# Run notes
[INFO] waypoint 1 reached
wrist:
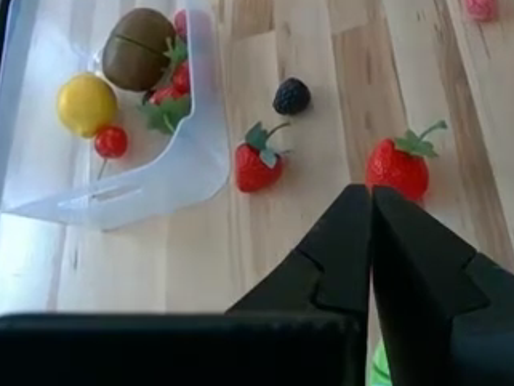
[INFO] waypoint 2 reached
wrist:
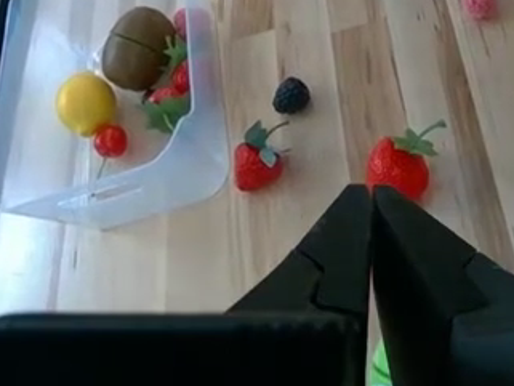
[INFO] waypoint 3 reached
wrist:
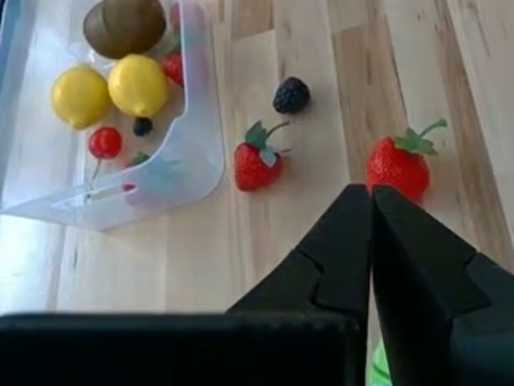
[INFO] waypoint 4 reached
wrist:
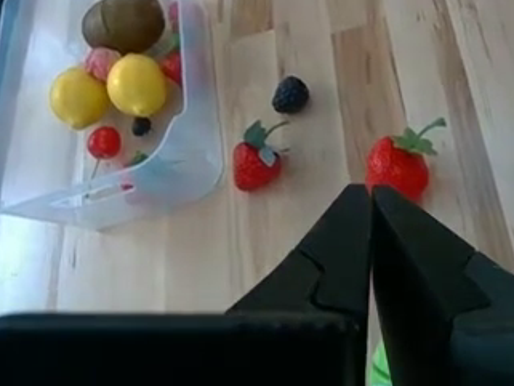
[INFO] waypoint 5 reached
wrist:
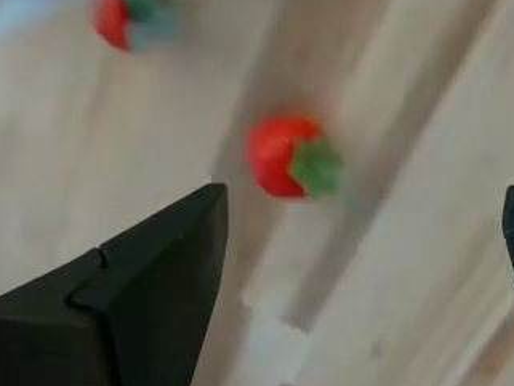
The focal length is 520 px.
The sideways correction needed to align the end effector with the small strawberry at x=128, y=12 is 9.9 centimetres to the left.
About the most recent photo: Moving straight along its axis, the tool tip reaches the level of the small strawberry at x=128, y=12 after 13.1 centimetres.
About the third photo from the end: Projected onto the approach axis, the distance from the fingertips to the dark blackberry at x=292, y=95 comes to 24.1 centimetres.
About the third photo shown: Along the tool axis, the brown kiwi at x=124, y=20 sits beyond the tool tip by 29.6 centimetres.
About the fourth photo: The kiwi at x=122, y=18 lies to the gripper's left.
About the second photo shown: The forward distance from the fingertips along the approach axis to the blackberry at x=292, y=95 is 23.8 centimetres.
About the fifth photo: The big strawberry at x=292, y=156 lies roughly 12.2 centimetres from the fingertips.
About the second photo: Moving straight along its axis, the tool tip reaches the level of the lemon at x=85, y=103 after 26.7 centimetres.
